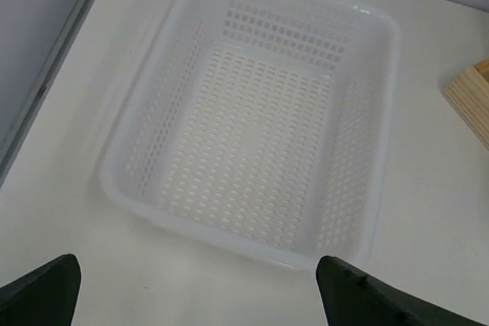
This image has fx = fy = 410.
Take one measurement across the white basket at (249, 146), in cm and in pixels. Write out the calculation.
Physical span ≈ 26.4 cm
Opposite edges: (141, 73), (384, 157)
Apparent span = sqrt((384 - 141)^2 + (157 - 73)^2) = 257 px
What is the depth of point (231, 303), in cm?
45.1
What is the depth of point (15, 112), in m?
0.526
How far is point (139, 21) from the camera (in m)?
0.576
